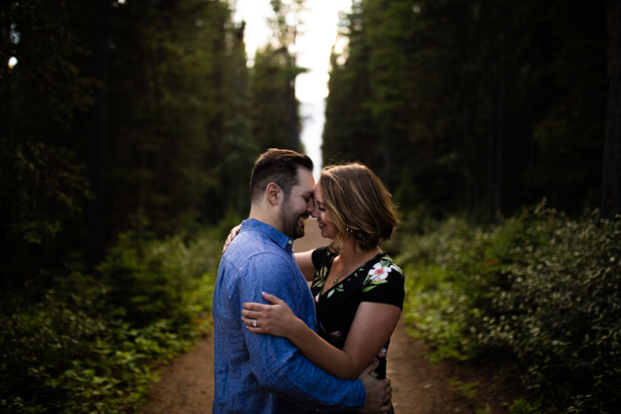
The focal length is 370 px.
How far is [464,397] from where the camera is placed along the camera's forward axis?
15.3ft

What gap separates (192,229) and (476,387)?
1549cm

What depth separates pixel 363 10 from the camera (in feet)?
98.3

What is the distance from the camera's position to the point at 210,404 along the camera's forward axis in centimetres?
485

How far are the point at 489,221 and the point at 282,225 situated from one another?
42.1ft

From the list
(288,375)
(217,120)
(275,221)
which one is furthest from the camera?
(217,120)

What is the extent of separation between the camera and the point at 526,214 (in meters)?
7.32

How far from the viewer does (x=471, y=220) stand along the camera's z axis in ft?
46.0

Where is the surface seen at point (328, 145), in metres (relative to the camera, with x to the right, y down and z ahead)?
(1.72, -5.82, 35.18)

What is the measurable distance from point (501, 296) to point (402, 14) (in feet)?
46.0

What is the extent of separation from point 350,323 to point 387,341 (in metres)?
0.24

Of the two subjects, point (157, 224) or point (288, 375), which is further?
point (157, 224)

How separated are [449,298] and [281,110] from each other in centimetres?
3152

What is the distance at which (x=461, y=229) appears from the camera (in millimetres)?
11458

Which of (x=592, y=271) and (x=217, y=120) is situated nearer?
(x=592, y=271)

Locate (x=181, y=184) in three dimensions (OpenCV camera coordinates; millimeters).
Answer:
(-5867, -1043, 16774)

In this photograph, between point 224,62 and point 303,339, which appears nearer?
point 303,339

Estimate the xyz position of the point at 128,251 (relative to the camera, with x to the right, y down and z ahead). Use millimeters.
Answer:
(-3562, 873, 7259)

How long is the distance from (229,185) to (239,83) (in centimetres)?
879

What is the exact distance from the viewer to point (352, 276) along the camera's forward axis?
2.35 metres

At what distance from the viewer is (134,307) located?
676cm

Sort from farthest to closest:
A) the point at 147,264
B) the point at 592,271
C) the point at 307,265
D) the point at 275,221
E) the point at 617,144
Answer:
the point at 147,264
the point at 617,144
the point at 592,271
the point at 307,265
the point at 275,221

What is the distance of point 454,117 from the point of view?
16565mm
